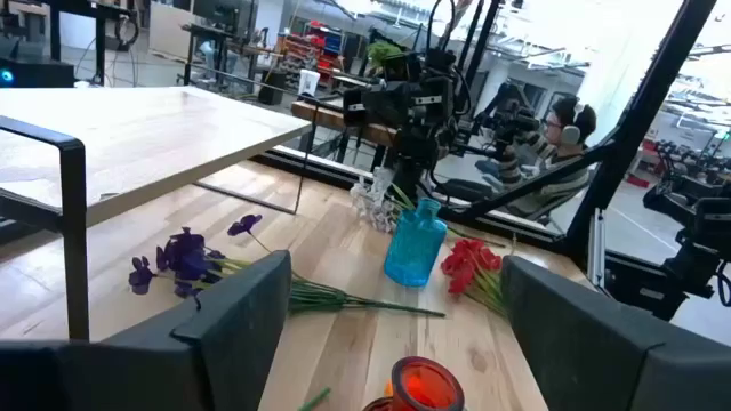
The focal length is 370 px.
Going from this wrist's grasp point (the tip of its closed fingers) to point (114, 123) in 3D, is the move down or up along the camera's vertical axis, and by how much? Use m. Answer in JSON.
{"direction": "up", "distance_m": 0.089}

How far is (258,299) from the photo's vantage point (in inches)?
3.17

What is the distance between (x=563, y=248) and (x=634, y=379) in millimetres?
774

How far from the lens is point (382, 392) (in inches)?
12.10

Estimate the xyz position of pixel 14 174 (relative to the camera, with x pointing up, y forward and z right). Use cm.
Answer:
(1.7, 18.4, -17.8)

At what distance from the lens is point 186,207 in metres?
0.516

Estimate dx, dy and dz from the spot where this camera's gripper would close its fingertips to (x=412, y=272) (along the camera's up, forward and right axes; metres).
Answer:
(-0.063, 0.367, 0.047)

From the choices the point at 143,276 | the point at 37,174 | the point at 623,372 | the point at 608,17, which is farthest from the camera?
the point at 608,17

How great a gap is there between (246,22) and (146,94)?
4.643m

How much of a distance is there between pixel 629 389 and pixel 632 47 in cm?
434.0

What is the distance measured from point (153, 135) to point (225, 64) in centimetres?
491.3

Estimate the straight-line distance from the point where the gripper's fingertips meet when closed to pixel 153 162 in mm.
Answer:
211

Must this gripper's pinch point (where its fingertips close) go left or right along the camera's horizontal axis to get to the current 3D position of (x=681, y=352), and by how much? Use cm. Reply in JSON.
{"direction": "right", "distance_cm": 4.0}

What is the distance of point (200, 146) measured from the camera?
0.302 m

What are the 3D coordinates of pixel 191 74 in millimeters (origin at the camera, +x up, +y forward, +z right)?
(1739, 4772, -2298)

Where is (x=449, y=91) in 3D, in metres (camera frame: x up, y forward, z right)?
(0.180, 0.570, 0.125)

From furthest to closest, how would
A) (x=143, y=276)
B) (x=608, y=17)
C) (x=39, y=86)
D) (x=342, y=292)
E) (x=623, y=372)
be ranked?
1. (x=608, y=17)
2. (x=39, y=86)
3. (x=342, y=292)
4. (x=143, y=276)
5. (x=623, y=372)

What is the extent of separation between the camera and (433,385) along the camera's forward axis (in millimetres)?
263

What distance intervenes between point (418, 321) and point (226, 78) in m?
4.964

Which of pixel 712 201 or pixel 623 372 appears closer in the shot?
pixel 623 372

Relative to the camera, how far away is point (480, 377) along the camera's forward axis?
0.356 m

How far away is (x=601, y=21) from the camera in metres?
3.368

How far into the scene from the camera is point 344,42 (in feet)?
12.885

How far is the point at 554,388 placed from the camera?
8.2cm

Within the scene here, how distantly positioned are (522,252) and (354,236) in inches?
13.53

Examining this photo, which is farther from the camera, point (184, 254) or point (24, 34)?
point (24, 34)

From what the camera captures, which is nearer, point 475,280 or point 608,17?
point 475,280
